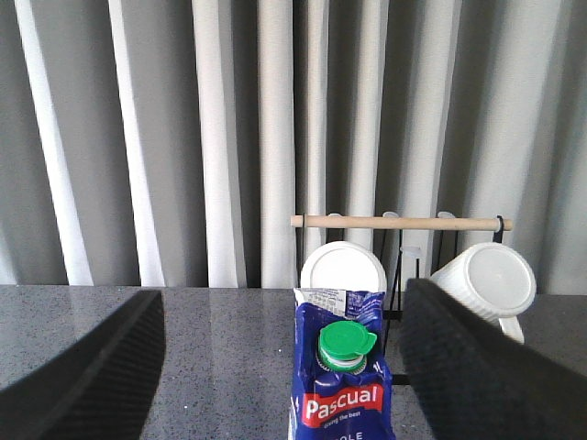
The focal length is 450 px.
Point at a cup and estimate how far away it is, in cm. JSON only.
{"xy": [490, 279], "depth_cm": 44.8}
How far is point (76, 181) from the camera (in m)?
0.651
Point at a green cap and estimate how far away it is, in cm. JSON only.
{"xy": [345, 341], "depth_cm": 27.8}
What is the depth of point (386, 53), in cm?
58.0
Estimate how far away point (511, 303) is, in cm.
43.6
